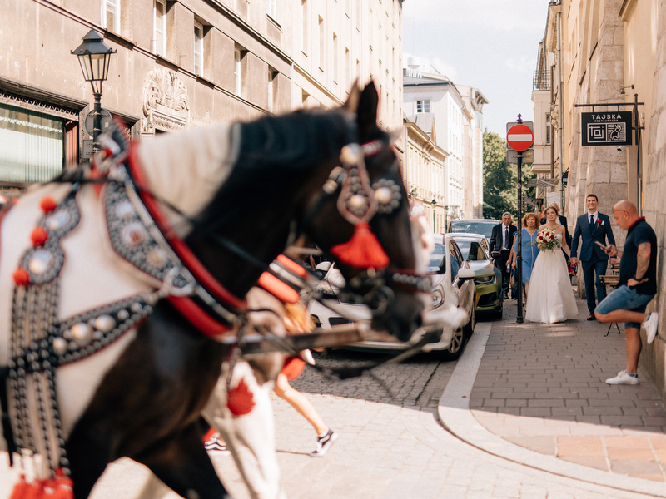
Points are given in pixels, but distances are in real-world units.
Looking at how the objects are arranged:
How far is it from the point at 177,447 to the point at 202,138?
111 centimetres

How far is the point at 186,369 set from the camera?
2.23m

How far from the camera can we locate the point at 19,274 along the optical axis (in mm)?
2164

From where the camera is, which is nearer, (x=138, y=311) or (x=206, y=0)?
(x=138, y=311)

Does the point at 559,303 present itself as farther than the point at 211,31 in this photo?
No

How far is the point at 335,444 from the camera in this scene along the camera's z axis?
588cm

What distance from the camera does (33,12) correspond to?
11486mm

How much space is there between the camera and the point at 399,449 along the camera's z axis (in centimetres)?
577

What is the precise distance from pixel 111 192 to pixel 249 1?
19.8 meters

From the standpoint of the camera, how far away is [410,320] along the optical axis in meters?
2.22

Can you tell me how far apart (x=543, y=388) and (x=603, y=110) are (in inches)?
387

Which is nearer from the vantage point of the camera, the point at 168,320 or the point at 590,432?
the point at 168,320

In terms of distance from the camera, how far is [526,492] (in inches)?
185

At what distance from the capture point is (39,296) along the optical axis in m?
2.17

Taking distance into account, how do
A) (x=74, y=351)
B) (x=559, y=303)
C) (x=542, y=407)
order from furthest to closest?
(x=559, y=303) > (x=542, y=407) > (x=74, y=351)

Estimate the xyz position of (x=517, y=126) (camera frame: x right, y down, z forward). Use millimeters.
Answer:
(3635, -2422, 14366)

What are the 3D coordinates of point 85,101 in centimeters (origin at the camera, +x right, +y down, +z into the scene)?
(-447, -268, 1307)

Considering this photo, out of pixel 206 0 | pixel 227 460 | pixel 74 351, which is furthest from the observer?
pixel 206 0

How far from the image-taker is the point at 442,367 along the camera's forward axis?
949cm

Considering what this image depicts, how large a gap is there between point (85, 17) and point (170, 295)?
12158 mm

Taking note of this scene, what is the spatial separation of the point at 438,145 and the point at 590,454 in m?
74.5

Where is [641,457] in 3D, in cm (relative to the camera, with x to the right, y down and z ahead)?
(226, 152, 534)

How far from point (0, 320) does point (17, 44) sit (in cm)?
1035
